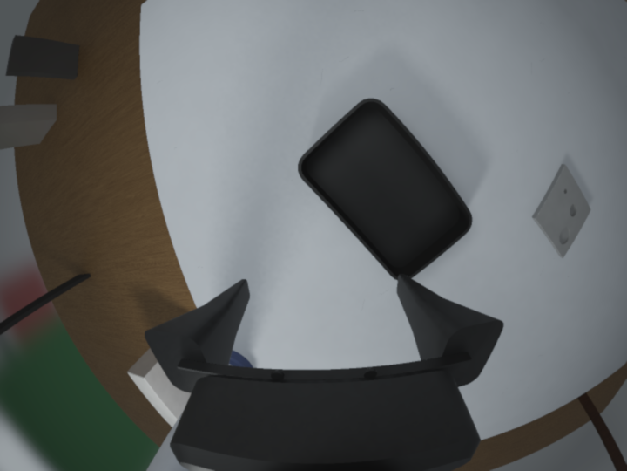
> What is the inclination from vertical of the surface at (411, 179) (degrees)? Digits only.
90
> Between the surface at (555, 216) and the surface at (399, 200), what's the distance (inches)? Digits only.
9
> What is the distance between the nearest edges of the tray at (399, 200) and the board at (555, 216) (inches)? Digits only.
5
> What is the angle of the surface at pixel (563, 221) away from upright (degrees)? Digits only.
90
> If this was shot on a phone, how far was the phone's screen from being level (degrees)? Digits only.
20
